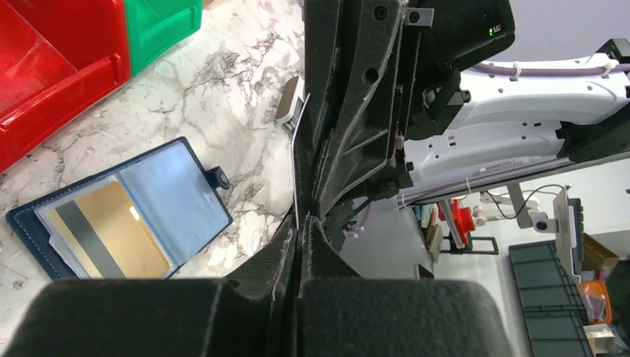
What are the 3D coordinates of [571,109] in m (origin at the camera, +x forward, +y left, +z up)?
(0.334, -0.266, 0.076)

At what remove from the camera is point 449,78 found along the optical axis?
28.1 cm

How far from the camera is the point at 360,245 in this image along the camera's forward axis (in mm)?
611

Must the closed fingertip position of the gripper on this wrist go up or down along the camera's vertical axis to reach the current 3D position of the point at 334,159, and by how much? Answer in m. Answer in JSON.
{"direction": "up", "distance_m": 0.031}

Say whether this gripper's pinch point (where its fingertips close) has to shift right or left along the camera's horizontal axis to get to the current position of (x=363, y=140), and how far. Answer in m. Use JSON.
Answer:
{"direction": "right", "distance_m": 0.035}

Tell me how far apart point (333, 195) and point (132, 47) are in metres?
0.200

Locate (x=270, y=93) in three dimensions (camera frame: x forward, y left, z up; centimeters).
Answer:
(48.8, 7.2, 13.5)

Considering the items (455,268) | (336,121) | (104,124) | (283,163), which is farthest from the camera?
(455,268)

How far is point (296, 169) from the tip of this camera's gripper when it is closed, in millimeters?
31

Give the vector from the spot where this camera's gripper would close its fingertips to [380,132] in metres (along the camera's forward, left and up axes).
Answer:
(0.054, -0.046, 0.050)

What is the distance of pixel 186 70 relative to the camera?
356 mm

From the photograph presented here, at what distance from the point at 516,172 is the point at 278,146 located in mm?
514

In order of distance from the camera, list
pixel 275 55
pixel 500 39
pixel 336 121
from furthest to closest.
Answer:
pixel 275 55 > pixel 500 39 > pixel 336 121

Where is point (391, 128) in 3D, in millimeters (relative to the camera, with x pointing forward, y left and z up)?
(210, -48, 35)

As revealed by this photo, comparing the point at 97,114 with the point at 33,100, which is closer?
the point at 33,100

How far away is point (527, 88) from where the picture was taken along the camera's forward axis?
0.319 meters

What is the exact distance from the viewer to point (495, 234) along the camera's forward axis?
2.785m

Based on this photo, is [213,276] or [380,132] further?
[213,276]

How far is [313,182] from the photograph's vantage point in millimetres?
166

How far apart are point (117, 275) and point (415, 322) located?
0.871 ft

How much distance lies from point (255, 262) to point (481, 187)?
0.752 m

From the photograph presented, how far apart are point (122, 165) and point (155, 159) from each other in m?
0.028

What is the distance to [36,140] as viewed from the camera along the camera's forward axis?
19.3 cm

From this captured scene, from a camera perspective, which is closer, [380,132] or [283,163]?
[380,132]

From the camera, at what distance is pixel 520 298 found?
7.708ft

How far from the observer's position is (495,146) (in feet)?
1.358

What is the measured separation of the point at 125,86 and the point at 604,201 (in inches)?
113.72
